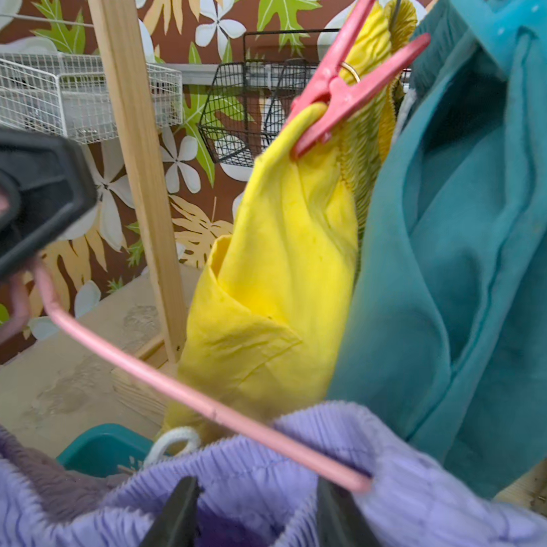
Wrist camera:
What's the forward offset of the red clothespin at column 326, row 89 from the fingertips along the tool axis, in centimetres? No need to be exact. It's 7 centimetres.
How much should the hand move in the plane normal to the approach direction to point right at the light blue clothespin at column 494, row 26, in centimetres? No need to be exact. In the gripper's frame, pointing the fingers straight at the light blue clothespin at column 494, row 26 calls for a shift of 6 centimetres to the right and 11 centimetres up.
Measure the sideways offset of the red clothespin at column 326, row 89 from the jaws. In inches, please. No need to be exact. For the red clothespin at column 326, row 89: 1 inch to the right.
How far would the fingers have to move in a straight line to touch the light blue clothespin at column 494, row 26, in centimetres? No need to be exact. That's about 14 centimetres.
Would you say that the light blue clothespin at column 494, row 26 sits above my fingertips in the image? Yes.
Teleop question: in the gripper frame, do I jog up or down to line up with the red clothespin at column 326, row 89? In the gripper frame, the vertical direction toward the red clothespin at column 326, row 89 is up.
